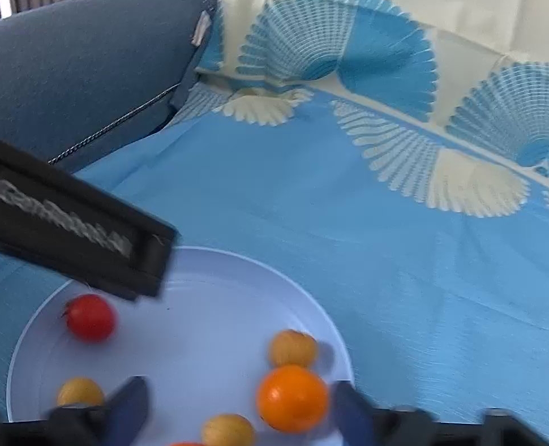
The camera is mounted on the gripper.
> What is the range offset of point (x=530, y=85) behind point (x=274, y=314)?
Close to 17.3 cm.
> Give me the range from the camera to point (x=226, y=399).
About 22.7 cm from the camera.
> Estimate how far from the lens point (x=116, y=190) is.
The depth is 38.1 cm.
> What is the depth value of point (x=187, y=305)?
I'd estimate 27.6 cm.
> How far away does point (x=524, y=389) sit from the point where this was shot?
Point (x=524, y=389) sits about 25.4 cm away.
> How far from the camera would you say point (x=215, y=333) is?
Point (x=215, y=333) sits about 26.3 cm away.
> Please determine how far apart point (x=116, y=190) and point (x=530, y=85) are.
My estimate is 50.0 cm.
